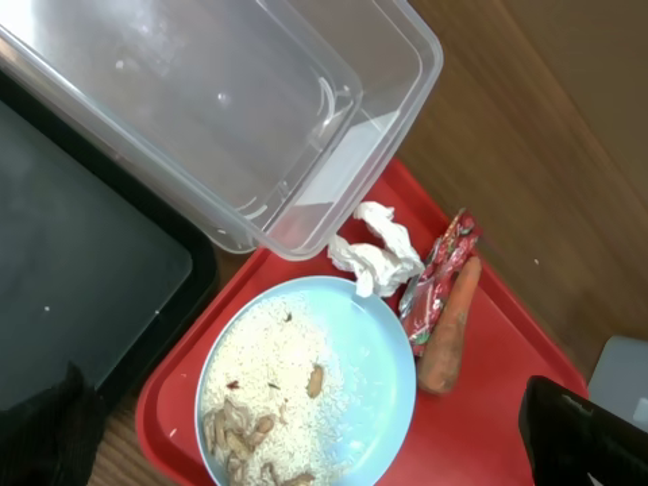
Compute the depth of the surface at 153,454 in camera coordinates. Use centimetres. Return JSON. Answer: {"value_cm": 28.7}
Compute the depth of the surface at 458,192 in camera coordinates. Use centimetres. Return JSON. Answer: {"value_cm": 43.7}
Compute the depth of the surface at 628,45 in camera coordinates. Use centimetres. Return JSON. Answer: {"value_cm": 55.8}
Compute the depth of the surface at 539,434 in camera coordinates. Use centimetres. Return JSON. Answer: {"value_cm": 8.9}
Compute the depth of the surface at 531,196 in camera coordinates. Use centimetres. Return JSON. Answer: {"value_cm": 48.2}
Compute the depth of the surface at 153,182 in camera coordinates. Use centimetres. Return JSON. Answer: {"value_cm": 29.9}
